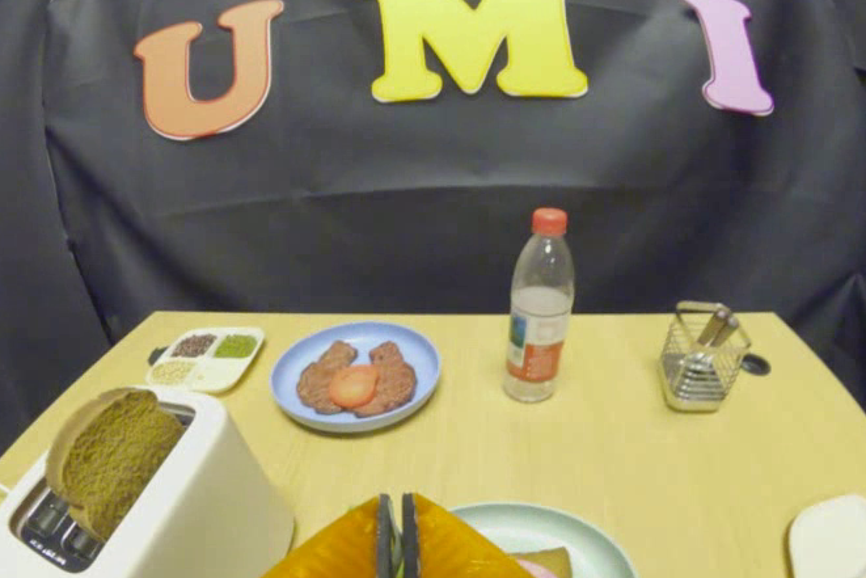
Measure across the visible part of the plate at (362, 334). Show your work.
Actual span ≈ 20.9 cm
Edges: (273, 391), (439, 364)
Span in pixels = √((439 − 273)² + (391 − 364)²) = 168 px
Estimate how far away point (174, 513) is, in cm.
16.8
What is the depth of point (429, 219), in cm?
70.8
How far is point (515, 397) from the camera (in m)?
0.47
